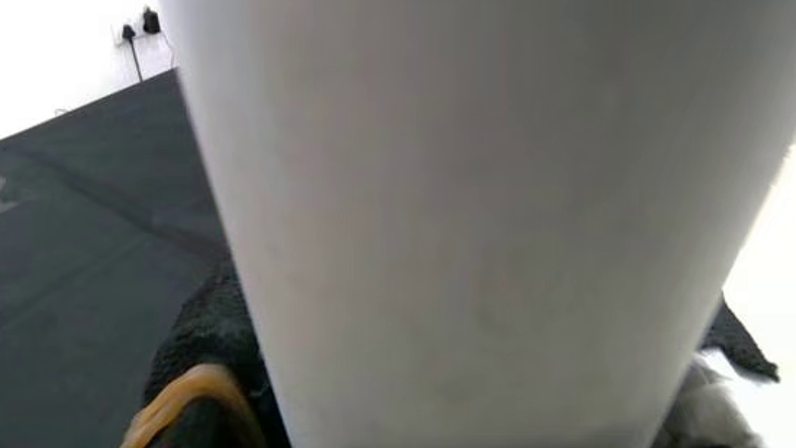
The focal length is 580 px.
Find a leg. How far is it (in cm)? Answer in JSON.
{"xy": [479, 137], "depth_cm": 4.6}
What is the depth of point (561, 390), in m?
0.061
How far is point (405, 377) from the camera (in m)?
0.061
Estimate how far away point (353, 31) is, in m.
0.043
